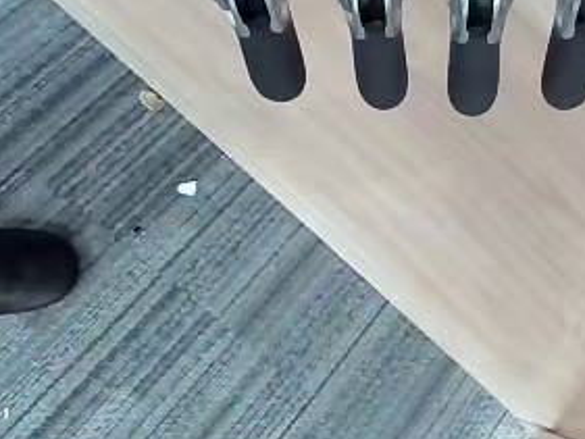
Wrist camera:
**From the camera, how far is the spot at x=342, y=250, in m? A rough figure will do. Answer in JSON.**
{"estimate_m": 0.61}

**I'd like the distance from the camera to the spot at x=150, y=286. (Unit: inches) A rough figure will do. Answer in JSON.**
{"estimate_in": 24}

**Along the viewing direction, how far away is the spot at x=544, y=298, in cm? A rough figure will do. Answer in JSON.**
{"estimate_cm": 59}

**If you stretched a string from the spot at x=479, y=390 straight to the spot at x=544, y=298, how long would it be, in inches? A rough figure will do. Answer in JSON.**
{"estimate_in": 5}

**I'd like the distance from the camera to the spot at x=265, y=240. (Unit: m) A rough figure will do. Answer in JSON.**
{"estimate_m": 0.62}

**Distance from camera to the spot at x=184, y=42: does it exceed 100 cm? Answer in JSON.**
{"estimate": false}

